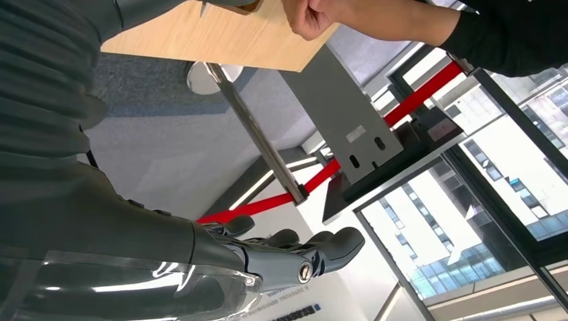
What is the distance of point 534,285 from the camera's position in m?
2.95

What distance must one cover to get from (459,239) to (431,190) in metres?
0.61

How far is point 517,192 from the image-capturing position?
277.9 centimetres

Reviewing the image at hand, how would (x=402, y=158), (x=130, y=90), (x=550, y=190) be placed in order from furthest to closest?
(x=550, y=190), (x=130, y=90), (x=402, y=158)

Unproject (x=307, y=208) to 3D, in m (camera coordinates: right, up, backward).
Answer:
(0.263, -0.506, -3.257)

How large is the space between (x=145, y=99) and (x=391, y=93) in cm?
272.1

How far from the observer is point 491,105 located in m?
2.93

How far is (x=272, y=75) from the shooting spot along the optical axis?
6.769 feet

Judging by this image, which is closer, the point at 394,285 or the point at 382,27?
the point at 382,27

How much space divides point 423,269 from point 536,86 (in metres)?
2.31

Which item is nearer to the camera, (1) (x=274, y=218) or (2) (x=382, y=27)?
(2) (x=382, y=27)

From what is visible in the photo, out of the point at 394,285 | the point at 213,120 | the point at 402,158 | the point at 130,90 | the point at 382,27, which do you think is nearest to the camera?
the point at 382,27

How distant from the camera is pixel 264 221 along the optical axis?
3459 millimetres

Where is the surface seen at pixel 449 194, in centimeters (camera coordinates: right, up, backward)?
(191.7, -35.8, -332.7)

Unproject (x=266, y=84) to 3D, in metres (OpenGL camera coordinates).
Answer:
(-0.123, 0.585, -2.120)

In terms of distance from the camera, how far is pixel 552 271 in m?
2.76

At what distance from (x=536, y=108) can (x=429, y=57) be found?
1116 millimetres

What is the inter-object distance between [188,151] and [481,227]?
3.17m

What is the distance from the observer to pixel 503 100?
2.76m

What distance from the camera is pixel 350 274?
3.07m

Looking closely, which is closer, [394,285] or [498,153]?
[498,153]

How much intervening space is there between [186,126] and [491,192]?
2921 mm

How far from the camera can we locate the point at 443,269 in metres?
3.43
